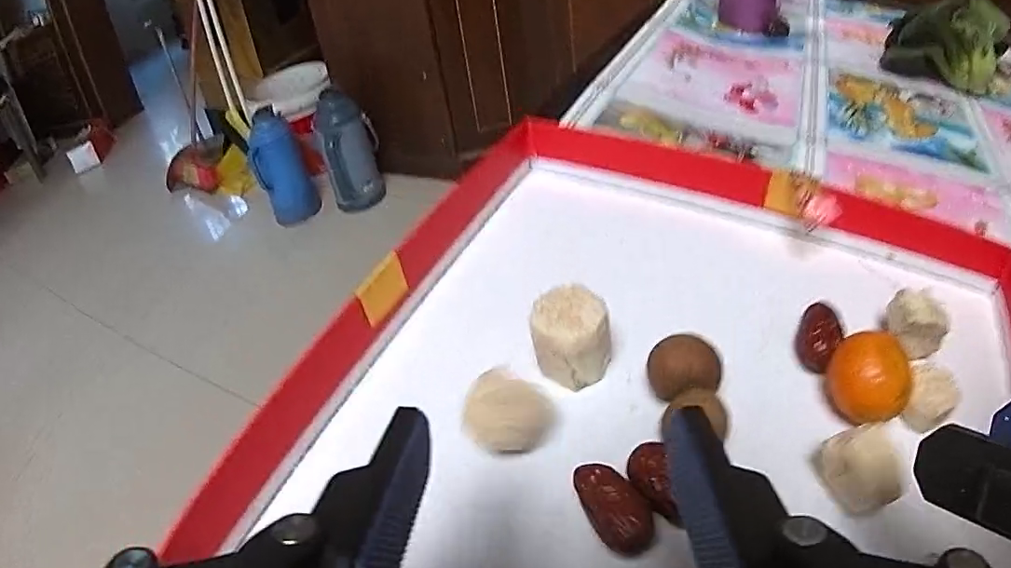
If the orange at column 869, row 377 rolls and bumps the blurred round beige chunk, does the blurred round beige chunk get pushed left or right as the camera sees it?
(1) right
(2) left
(2) left
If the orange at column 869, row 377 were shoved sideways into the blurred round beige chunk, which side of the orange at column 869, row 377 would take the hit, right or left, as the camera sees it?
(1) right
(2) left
(2) left
